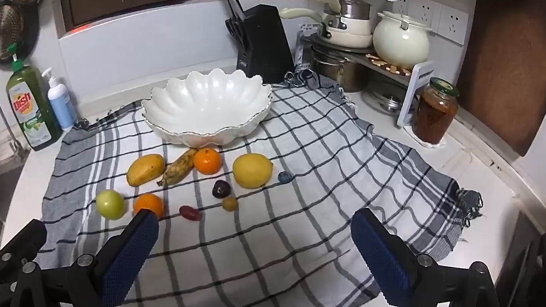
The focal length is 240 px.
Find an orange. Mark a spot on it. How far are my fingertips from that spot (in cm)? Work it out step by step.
Where the fingertips would meet: pixel (256, 206), depth ≈ 12.9 cm
Orange: pixel (207, 160), depth ≈ 38.3 cm
Forward = object depth - fingertip depth = 38.3 - 12.9 = 25.4 cm
Right of the fingertips ≈ -7.8 cm
Down from the fingertips ≈ -0.4 cm
Total distance = √(forward² + right² + down²) = √(25.4² + (-7.8)² + (-0.4)²) = 26.6 cm
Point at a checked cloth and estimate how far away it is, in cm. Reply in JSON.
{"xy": [277, 265], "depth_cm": 26.9}
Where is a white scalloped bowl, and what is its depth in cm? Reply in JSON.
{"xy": [216, 107], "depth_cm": 56.4}
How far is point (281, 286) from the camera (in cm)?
24.6
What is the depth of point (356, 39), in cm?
56.2
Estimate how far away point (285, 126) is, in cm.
51.3
